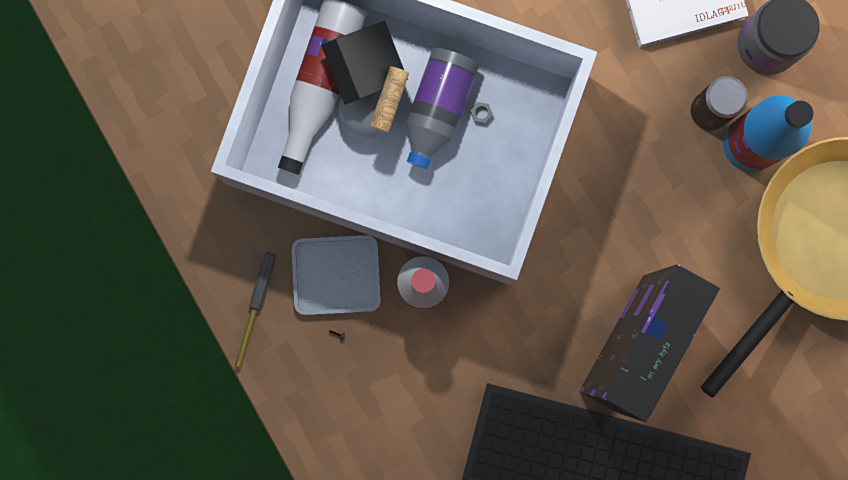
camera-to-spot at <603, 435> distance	2.3 m
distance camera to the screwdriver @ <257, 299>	2.3 m
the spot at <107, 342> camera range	3.1 m
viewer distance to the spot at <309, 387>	2.3 m
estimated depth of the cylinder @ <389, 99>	2.2 m
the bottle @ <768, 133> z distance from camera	2.1 m
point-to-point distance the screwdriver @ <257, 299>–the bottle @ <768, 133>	0.7 m
